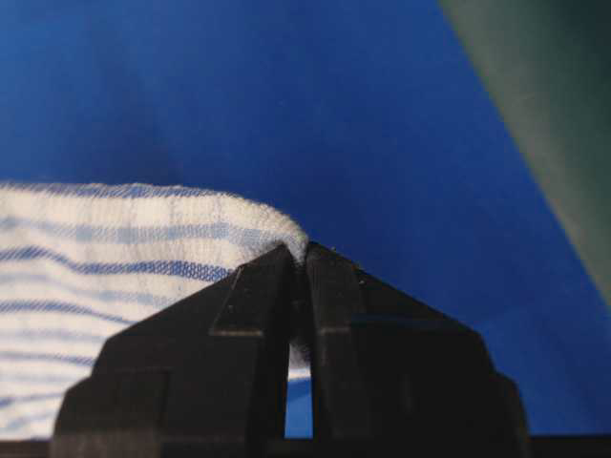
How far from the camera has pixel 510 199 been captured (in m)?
0.335

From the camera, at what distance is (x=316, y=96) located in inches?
13.97

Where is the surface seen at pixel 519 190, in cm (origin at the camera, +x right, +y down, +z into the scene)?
(11.9, -2.6, 33.7)

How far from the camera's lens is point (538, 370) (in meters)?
0.301

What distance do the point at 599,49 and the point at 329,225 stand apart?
17.5 cm

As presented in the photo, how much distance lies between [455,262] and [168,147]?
165 mm

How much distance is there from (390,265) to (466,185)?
0.210 feet

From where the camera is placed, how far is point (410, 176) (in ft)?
1.111

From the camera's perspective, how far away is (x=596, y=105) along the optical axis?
0.328 m

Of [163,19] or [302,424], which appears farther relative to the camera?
[163,19]

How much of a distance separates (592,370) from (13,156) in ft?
1.038

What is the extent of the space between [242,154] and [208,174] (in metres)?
0.022

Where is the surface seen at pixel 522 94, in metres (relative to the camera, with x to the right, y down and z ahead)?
(0.125, -0.081, 0.351)

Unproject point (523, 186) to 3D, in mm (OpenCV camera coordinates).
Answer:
(121, -28, 338)

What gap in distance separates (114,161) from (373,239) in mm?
145

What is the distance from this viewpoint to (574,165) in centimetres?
32.9

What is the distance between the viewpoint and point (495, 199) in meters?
0.335

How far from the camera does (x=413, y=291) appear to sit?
314mm

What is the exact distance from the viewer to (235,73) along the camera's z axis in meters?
0.359

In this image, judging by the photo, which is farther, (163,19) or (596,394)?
(163,19)
